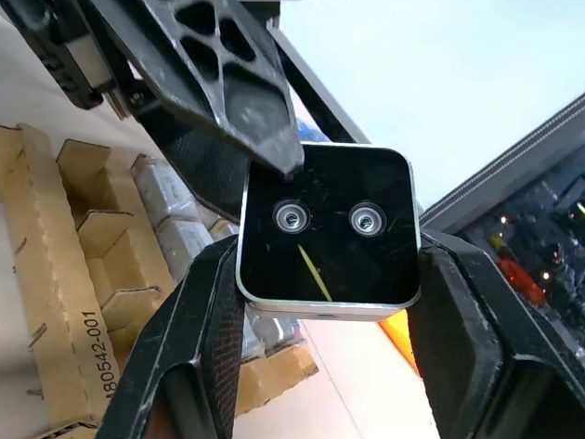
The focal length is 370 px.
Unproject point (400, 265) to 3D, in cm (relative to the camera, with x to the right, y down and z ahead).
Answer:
(2.6, 1.1, 8.8)

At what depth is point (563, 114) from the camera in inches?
26.51

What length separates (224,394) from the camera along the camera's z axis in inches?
2.76

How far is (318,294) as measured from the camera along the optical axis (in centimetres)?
8.6

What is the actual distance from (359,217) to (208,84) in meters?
0.047

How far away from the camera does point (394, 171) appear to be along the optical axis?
9.6 centimetres

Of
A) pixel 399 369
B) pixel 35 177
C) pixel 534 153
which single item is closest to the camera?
pixel 35 177

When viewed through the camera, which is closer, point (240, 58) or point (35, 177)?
point (240, 58)

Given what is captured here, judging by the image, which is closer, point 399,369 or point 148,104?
point 148,104

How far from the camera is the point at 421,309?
0.085 metres

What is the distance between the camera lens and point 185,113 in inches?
2.87

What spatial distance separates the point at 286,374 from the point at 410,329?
149 millimetres

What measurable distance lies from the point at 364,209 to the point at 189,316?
0.164 feet

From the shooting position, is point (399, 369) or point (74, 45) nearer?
point (74, 45)

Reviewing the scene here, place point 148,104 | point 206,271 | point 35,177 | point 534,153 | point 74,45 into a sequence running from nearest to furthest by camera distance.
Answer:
point 206,271
point 74,45
point 148,104
point 35,177
point 534,153

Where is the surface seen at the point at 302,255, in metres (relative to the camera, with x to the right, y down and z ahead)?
(0.002, 0.009, 0.089)

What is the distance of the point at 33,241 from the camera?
6.90 inches

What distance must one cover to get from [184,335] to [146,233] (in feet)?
0.524

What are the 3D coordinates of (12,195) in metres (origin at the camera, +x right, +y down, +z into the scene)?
(-0.149, -0.013, 0.192)

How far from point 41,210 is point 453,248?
184mm

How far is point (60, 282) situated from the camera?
161 millimetres

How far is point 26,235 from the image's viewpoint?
0.592ft
